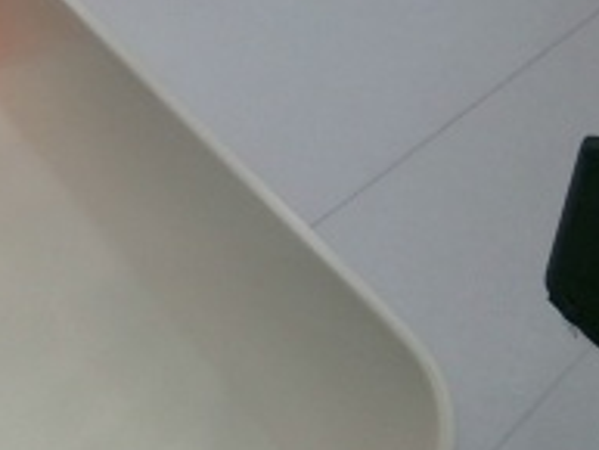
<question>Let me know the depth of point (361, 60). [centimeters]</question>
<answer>29.9 centimeters.</answer>
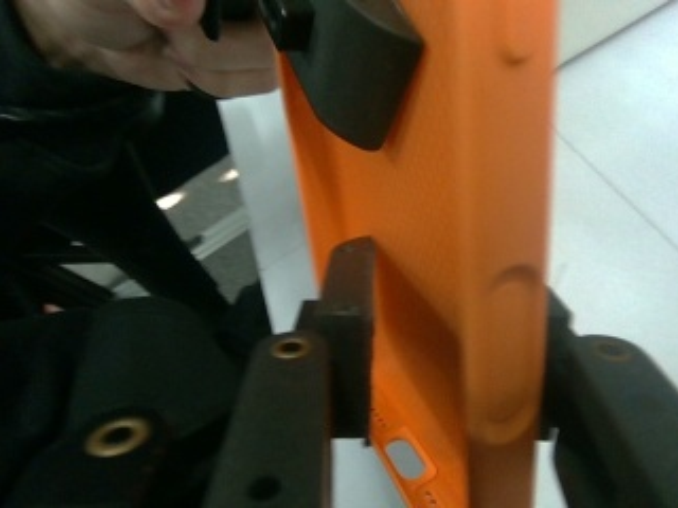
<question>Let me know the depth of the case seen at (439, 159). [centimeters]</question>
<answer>7.6 centimeters.</answer>
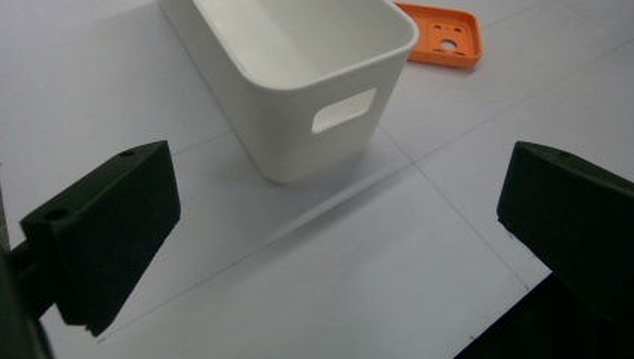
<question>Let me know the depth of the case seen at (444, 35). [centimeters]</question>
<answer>32.1 centimeters.</answer>
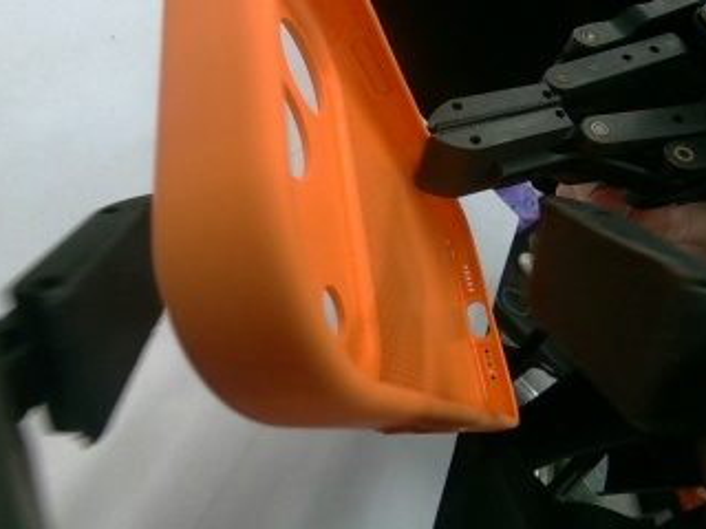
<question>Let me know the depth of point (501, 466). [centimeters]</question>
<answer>33.6 centimeters.</answer>
